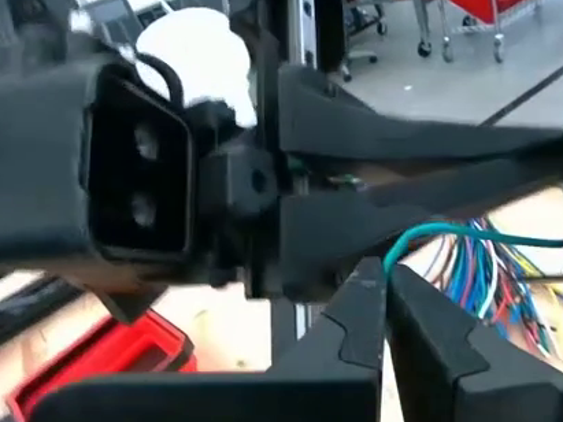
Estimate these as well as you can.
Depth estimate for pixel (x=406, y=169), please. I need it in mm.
Its depth is about 127 millimetres.

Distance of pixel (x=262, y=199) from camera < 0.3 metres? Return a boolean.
true

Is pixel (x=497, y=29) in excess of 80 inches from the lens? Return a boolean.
true

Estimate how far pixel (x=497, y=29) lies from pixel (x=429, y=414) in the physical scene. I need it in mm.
Approximately 3190 millimetres.

